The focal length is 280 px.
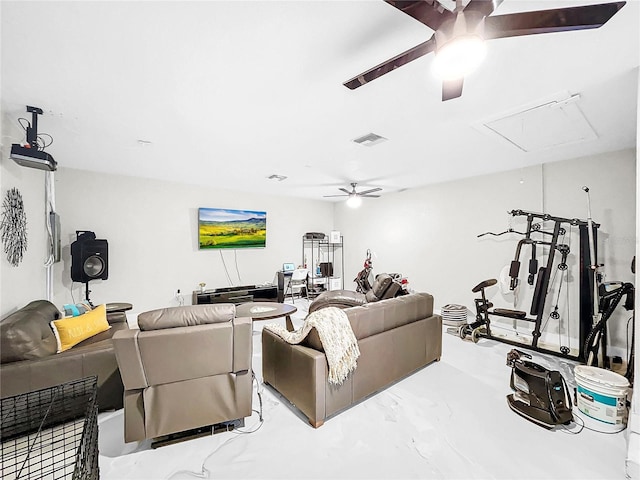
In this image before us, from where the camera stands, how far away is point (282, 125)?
273 centimetres

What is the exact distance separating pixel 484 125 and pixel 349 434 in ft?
9.74

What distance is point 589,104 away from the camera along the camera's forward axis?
2326 millimetres

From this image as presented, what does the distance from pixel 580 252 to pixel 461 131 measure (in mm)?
2292

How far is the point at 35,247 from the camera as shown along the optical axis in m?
3.16

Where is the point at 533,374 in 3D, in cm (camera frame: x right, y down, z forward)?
(174, 110, 229)

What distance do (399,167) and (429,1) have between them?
10.7 ft

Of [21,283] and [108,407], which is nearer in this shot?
[108,407]

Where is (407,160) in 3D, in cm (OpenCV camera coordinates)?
(122, -111, 390)

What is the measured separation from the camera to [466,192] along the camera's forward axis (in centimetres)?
498

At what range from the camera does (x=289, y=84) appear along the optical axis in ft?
6.63

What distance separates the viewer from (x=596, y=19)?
1108 mm

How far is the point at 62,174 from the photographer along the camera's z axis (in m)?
4.34

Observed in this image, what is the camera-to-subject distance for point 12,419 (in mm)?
1906

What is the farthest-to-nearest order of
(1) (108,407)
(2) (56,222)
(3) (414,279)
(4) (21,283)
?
1. (3) (414,279)
2. (2) (56,222)
3. (4) (21,283)
4. (1) (108,407)

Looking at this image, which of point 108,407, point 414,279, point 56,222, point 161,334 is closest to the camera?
point 161,334

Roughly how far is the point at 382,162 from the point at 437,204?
2.04 m

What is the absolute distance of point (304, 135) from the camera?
2986mm

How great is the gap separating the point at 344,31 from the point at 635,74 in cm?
205

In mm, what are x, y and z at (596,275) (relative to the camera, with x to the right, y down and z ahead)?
(3227, 414, 3271)

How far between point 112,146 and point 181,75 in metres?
2.11

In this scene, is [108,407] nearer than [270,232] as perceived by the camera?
Yes

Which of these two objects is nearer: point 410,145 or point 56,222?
point 410,145
